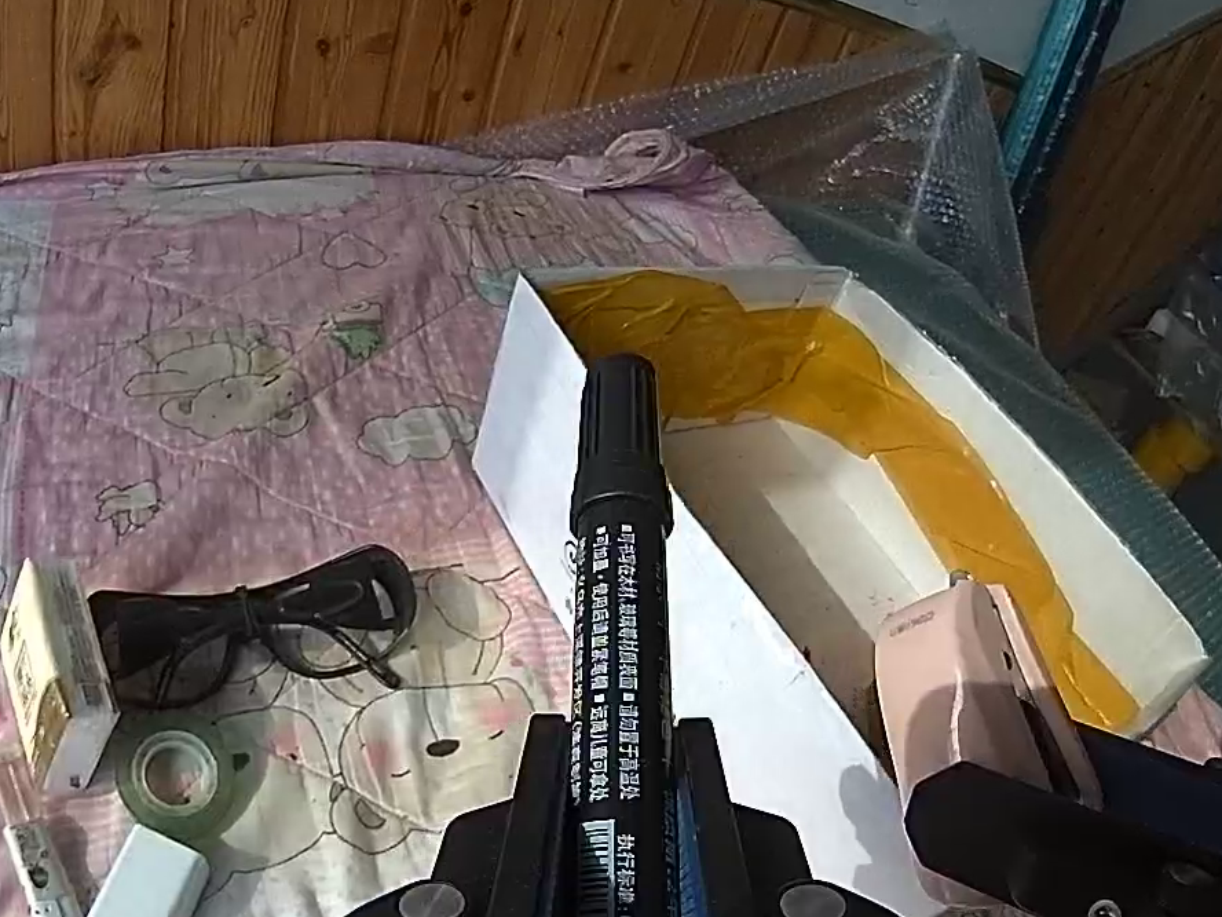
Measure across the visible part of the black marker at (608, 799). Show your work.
Real size ≈ 1.3 cm
Opposite edges: (572, 799), (672, 800)
Size in pixels = √((672 − 572)² + (800 − 799)²) = 100 px
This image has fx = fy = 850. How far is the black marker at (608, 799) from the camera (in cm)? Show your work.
Distance = focal length × real size ÷ size in pixels = 850 × 1.3 ÷ 100 = 11.1 cm
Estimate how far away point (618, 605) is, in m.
0.118
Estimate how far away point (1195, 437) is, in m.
1.233
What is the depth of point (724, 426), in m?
0.530
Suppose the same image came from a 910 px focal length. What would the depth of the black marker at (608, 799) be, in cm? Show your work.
Distance = focal length × real size ÷ size in pixels = 910 × 1.3 ÷ 100 = 11.8 cm
